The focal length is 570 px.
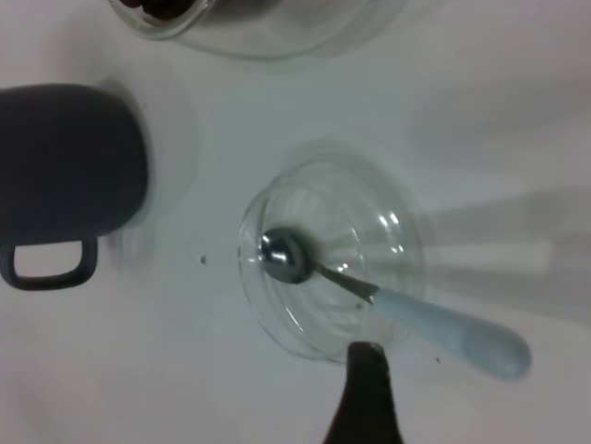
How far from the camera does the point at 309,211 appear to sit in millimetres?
250

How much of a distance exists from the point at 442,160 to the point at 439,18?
0.048m

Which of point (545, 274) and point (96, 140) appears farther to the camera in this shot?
point (96, 140)

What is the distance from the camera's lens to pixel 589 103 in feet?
0.544

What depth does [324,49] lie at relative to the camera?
0.757ft

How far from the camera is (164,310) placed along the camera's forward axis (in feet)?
1.158

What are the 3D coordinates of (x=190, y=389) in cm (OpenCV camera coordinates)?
(-6.4, 10.2, 34.6)

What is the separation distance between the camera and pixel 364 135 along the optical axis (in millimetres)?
223

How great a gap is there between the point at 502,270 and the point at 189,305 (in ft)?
0.639

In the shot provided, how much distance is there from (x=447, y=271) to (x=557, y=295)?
38 mm

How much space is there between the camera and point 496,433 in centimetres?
20.3

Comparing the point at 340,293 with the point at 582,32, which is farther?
the point at 340,293

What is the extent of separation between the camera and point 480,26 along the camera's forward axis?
18.5 cm

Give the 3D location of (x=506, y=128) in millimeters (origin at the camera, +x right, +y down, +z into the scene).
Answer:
(68, -30, 184)

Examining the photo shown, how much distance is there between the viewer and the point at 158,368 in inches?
14.60

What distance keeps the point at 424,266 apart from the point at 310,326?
0.071 m

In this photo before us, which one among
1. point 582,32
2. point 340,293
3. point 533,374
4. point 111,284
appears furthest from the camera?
point 111,284

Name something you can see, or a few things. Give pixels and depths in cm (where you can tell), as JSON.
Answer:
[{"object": "blue spoon", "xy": [454, 328]}, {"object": "cup lid", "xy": [328, 251], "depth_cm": 24.5}]
